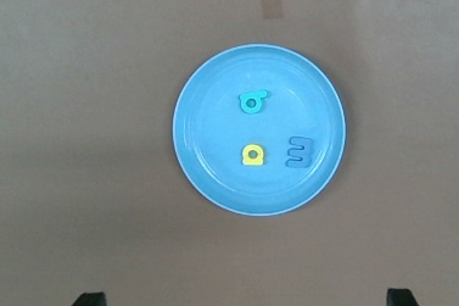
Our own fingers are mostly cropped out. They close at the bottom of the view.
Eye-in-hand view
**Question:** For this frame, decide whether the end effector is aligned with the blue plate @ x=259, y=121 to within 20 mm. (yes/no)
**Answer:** no

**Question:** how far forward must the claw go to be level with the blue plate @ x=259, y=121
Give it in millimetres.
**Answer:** The blue plate @ x=259, y=121: 398 mm.

